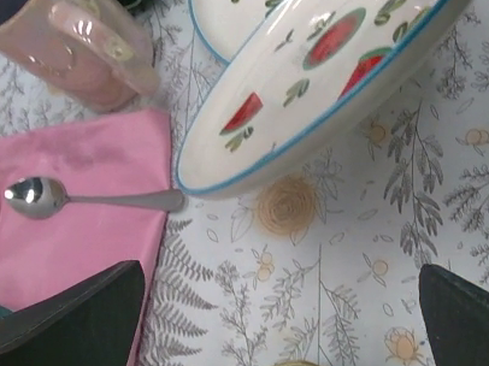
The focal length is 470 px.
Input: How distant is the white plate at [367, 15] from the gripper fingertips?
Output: Distance is 13.9 centimetres.
